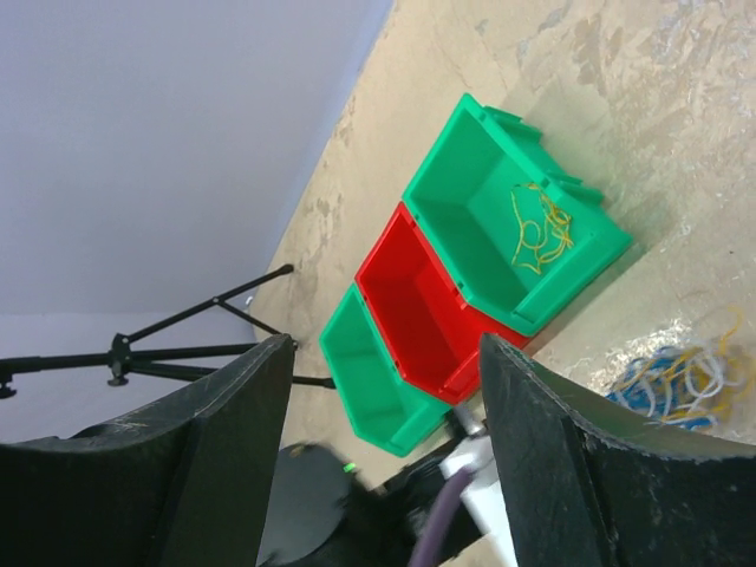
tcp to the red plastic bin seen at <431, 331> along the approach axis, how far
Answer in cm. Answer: 22.1 cm
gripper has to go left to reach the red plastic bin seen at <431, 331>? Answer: no
